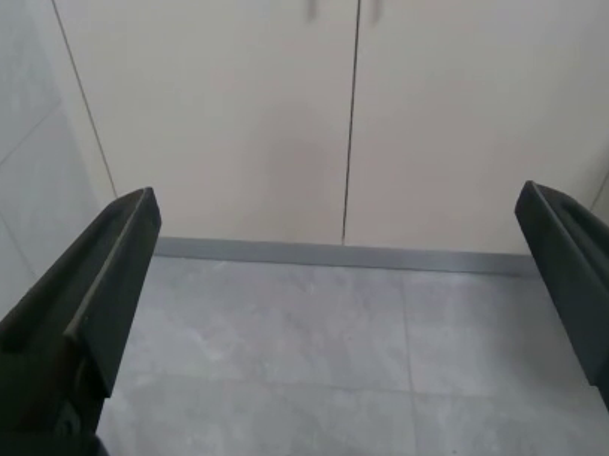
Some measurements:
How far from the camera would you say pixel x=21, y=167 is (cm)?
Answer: 63.6
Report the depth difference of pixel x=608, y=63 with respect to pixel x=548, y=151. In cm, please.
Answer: -10.0
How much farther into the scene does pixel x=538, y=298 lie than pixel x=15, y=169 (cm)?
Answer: 32.5
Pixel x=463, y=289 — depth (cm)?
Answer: 97.0
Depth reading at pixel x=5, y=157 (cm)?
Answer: 60.2
